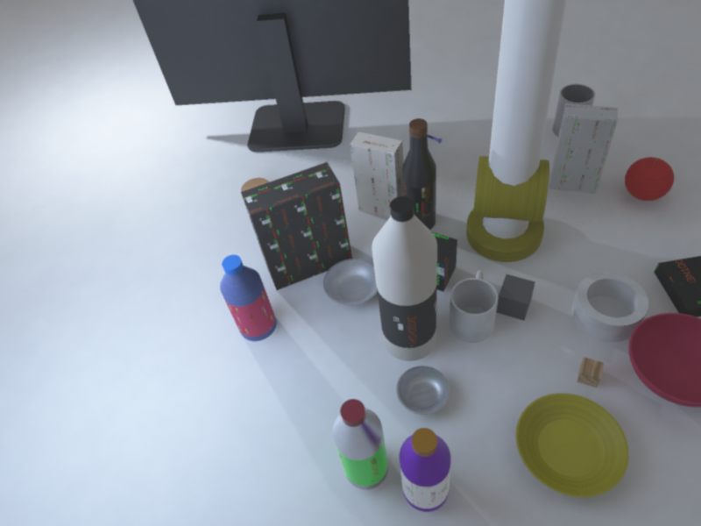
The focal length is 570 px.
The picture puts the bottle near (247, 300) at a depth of 35.2 inches.
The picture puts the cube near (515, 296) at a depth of 36.4 inches.
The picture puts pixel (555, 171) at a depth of 43.2 inches.
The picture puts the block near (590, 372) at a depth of 33.4 inches.
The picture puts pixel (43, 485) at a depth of 33.8 inches.
